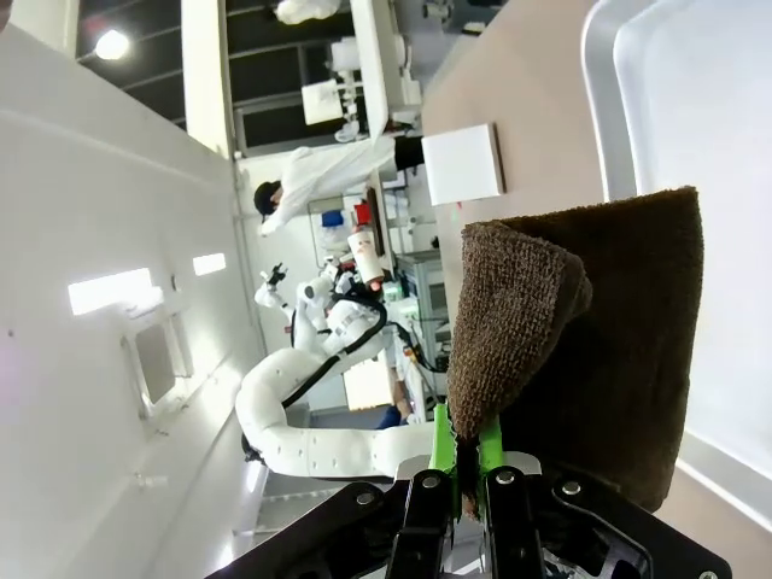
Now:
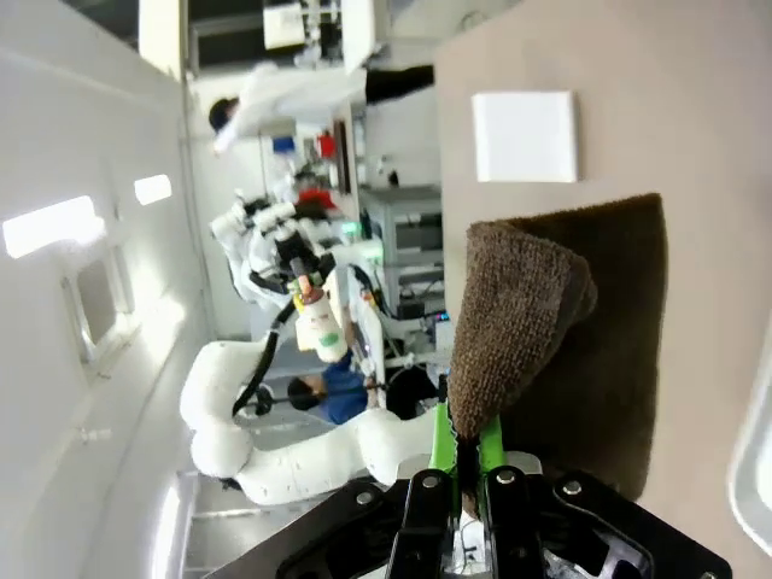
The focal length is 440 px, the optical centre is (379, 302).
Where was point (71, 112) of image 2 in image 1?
[127, 189]
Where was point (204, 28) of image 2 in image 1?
[248, 107]
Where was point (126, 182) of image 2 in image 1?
[183, 257]
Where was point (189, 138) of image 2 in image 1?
[242, 214]
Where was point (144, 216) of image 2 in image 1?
[201, 288]
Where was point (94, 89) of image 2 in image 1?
[147, 168]
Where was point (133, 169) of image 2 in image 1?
[189, 245]
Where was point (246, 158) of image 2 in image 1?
[298, 233]
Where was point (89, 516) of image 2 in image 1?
[142, 559]
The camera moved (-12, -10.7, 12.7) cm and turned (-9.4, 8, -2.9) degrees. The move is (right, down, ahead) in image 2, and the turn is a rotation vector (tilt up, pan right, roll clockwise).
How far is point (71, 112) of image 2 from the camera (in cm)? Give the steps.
In image 1: (127, 189)
Lens distortion: too large to triangulate
Depth by eye ≈ 218.3 cm
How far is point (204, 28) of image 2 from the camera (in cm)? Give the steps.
In image 1: (248, 107)
Lens distortion: too large to triangulate
Depth by eye ≈ 464.0 cm
